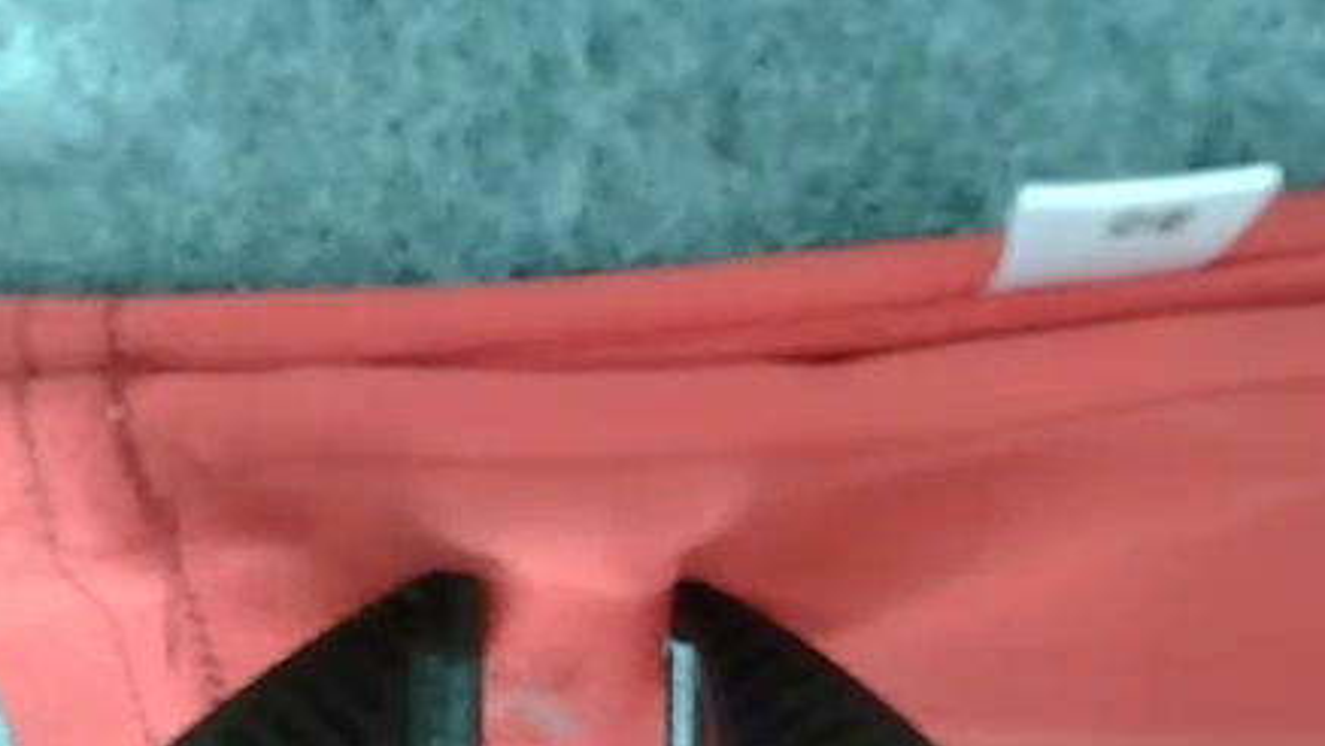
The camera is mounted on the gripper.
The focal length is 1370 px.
The red shirt is at a depth of 117 millimeters.
Measured along its longest side, the white label is about 20 millimeters.
The direct distance between the white label at column 1141, row 222 and the red shirt at column 862, row 477 works out to 30 millimeters.
